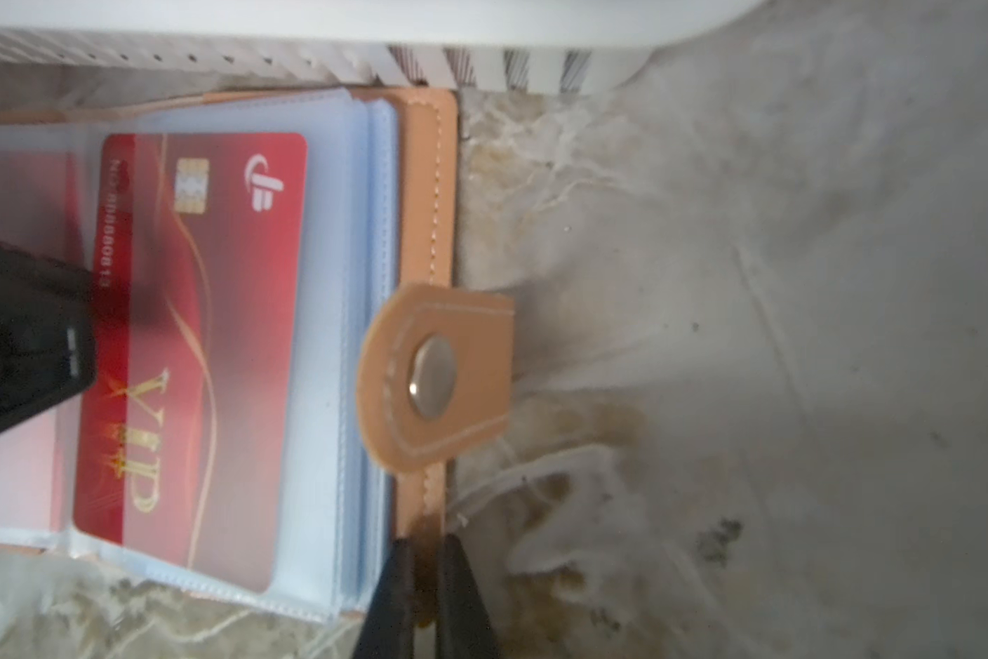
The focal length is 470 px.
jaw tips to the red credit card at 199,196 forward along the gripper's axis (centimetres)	4
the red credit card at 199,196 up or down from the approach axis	up
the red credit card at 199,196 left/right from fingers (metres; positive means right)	-0.05
